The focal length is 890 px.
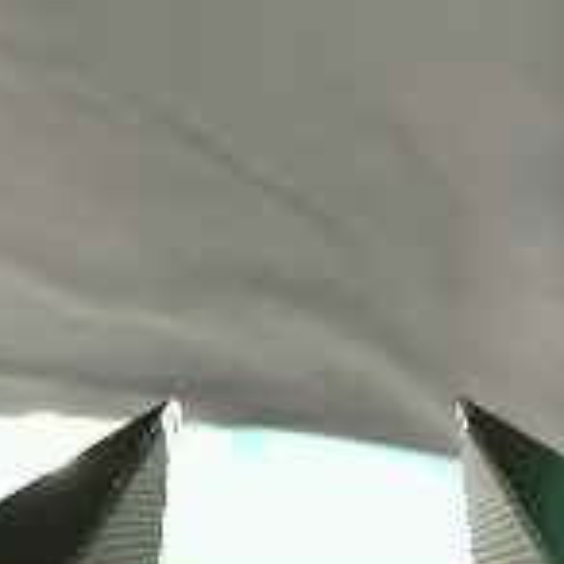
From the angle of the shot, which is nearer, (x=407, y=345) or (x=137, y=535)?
(x=137, y=535)

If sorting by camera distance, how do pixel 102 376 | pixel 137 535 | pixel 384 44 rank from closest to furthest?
pixel 137 535 → pixel 384 44 → pixel 102 376

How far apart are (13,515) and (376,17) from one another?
14.1cm

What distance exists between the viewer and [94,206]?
10.31 inches

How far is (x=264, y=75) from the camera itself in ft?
0.737

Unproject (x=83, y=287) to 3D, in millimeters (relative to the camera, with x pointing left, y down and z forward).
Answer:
(63, 2, 278)

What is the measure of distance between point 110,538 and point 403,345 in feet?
0.463

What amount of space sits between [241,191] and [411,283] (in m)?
0.053

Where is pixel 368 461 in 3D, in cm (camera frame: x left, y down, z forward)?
(-2.8, 5.9, 28.8)

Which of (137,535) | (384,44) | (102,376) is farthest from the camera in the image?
(102,376)

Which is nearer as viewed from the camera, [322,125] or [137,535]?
[137,535]

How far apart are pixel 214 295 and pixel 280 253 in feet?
0.093

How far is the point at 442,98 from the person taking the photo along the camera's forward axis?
0.692 ft

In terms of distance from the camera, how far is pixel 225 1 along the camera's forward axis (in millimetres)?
218

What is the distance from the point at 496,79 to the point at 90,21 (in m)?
0.105

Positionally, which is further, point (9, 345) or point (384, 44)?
point (9, 345)

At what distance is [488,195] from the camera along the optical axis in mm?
220

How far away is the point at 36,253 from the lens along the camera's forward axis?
0.277 metres

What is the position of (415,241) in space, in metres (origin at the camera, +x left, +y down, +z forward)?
(-0.035, -0.011, 0.234)

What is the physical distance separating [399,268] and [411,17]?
6.7 centimetres

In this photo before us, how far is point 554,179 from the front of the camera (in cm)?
21.2

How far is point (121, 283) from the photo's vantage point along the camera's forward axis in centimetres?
27.3

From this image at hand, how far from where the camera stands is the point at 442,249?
0.763ft
